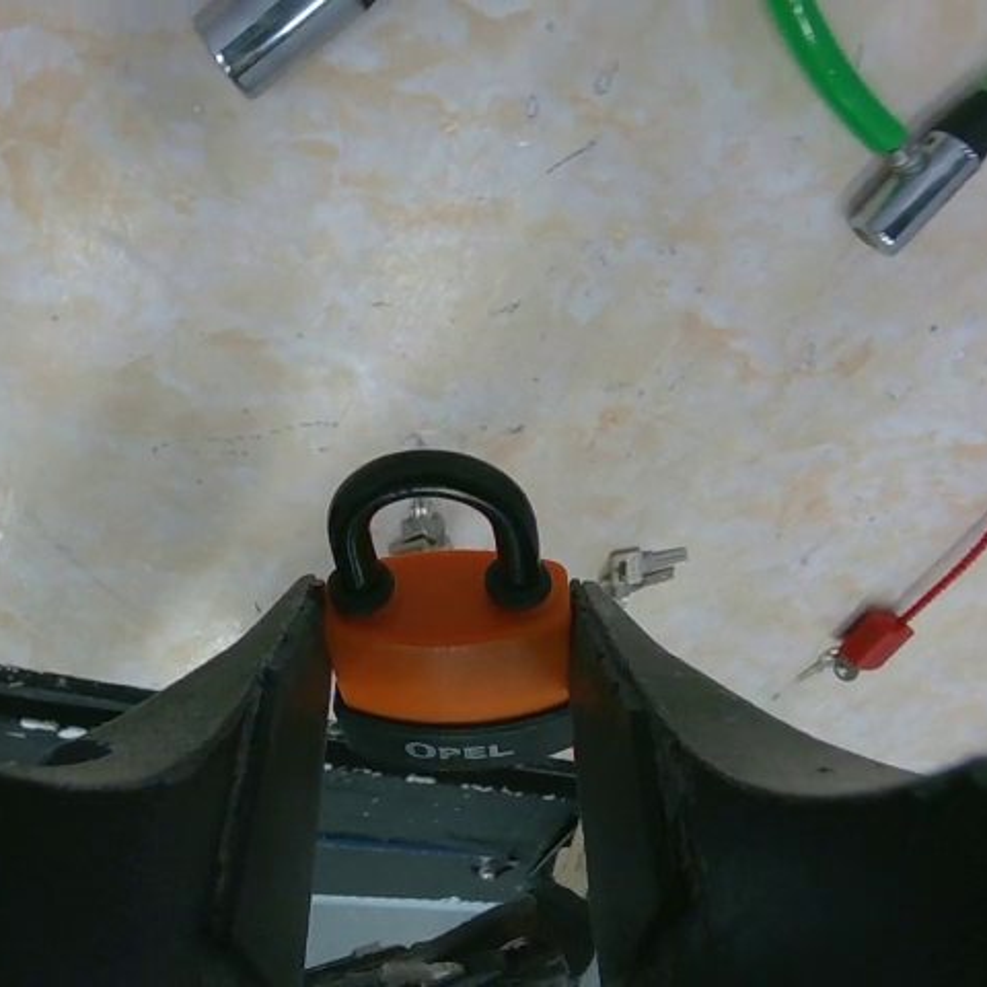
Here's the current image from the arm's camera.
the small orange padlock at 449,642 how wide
Approx. 4 centimetres
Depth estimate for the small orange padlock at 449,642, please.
Approx. 13 centimetres
